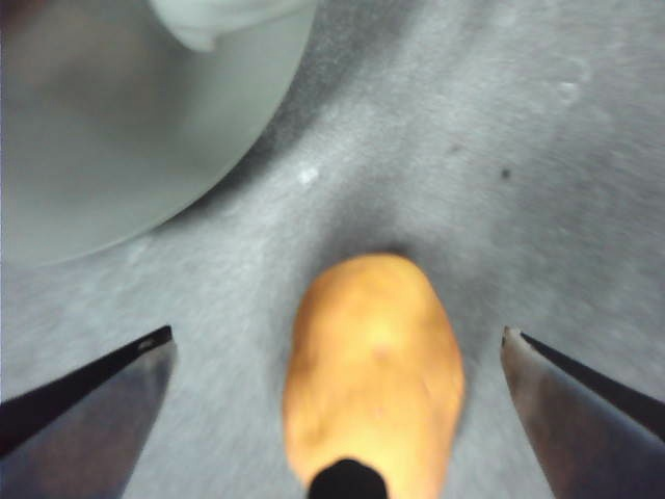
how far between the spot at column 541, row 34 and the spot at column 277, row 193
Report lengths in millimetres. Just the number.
140
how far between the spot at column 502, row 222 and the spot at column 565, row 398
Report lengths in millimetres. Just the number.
114
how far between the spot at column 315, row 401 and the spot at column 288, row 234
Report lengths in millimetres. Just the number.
83
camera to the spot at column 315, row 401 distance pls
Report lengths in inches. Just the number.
5.9
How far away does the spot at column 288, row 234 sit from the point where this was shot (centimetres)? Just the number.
21.0
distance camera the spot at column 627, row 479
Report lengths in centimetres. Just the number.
8.5
